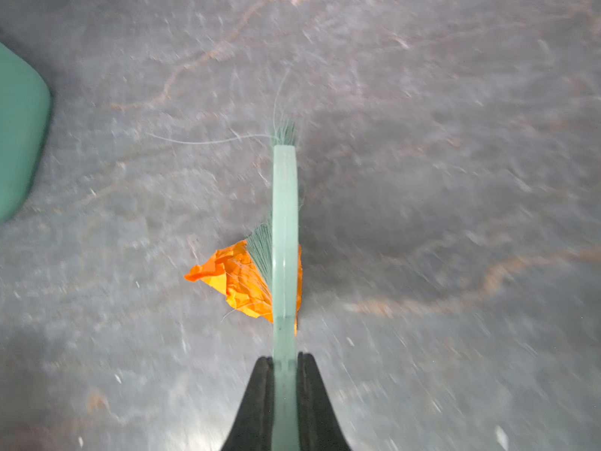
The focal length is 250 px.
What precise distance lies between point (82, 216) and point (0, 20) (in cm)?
34.3

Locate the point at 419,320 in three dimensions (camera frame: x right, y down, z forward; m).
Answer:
(0.081, 0.061, 0.181)

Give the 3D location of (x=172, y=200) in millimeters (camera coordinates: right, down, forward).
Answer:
(-120, -22, 227)

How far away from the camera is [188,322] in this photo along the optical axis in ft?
0.661

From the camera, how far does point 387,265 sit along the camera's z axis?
0.191m

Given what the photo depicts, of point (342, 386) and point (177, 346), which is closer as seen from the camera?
point (342, 386)

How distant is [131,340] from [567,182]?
348 millimetres

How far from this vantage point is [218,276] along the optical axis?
17.8 centimetres

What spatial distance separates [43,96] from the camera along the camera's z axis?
264mm

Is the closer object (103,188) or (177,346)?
(177,346)

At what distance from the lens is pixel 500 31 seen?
217 millimetres

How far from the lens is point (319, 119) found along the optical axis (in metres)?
0.223

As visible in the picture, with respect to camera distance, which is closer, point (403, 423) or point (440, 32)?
point (403, 423)

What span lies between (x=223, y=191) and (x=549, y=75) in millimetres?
269

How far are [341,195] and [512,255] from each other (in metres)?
0.121

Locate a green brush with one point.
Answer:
(284, 234)

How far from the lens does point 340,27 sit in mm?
240

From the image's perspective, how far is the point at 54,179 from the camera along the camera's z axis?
252 mm
